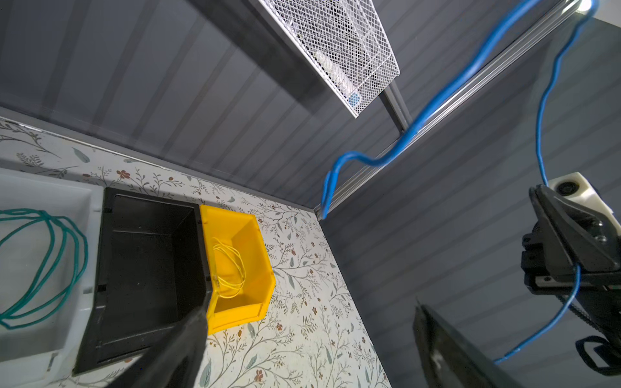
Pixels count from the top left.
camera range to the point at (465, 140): 673 mm
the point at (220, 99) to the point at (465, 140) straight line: 702 mm
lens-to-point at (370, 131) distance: 690 mm
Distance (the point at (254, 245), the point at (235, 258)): 52 mm
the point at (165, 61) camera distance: 362 mm
